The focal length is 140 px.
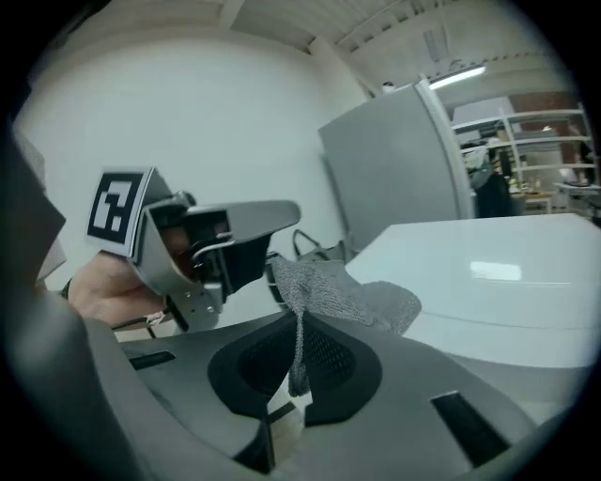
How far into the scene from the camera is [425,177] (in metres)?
0.499

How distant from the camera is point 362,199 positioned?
2.476ft

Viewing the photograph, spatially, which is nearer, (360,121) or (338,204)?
(360,121)

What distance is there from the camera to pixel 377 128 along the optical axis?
55.1cm

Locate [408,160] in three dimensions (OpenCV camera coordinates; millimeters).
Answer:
(523, -375, 523)

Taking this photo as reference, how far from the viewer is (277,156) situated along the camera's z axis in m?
0.735

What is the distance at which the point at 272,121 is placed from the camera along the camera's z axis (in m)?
0.724

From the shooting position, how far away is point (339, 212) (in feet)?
3.223

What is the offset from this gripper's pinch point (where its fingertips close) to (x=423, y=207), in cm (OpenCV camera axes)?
(61.7, -20.9, 44.5)

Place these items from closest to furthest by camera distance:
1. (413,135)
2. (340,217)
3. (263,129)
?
(413,135), (263,129), (340,217)

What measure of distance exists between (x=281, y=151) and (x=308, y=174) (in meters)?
0.216

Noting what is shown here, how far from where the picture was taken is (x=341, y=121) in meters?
0.649

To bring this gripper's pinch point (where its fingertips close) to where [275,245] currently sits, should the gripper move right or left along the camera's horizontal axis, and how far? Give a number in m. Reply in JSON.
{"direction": "left", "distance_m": 0.110}

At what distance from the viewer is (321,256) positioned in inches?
24.53

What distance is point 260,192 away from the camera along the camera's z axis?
676 millimetres

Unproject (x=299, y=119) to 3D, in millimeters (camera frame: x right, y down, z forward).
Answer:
(2, -850, 837)

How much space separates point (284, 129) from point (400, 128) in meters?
0.663

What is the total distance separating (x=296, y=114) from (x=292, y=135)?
0.232 meters

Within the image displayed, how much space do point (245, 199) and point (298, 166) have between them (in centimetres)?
39.4

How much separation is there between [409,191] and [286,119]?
0.865m

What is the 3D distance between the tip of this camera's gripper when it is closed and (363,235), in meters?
0.822

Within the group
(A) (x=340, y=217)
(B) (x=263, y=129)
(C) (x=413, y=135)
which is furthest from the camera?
(A) (x=340, y=217)

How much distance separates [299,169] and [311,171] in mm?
96

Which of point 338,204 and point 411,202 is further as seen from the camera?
point 338,204

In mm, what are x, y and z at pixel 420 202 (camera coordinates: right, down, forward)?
(592, -179, 557)
